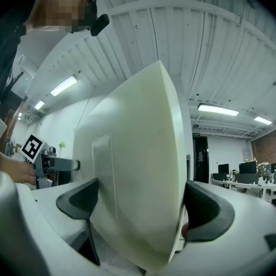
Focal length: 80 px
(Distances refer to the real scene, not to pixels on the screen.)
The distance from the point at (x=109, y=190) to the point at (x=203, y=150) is 4.68 meters.
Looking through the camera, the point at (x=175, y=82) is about 1.28 meters away.
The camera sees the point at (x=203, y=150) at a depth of 3.37 meters.
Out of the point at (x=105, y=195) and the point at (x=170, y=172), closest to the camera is the point at (x=170, y=172).
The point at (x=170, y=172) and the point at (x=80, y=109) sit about 2.12 meters from each other.
